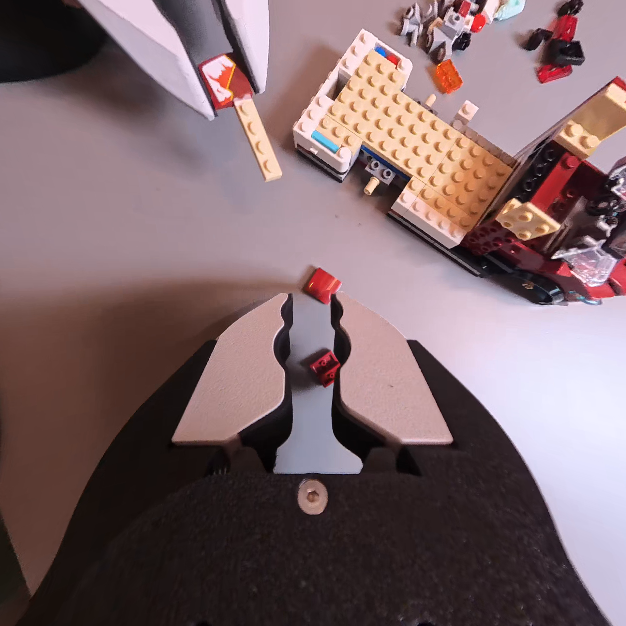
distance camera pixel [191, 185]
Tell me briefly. Relative to the camera, pixel [191, 185] sits at a depth of 160 millimeters.
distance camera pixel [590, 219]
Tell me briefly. Relative to the camera, pixel [590, 219] sits at a depth of 122 millimeters.
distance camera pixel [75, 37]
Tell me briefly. Relative to the camera, pixel [75, 37] sits at a depth of 151 millimeters.
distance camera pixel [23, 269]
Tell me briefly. Relative to the camera, pixel [23, 269] sits at a depth of 162 millimeters.
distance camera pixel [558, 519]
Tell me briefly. Relative to the camera, pixel [558, 519] sits at a depth of 158 millimeters.
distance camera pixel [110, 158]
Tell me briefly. Relative to the camera, pixel [110, 158] sits at a depth of 161 millimeters.
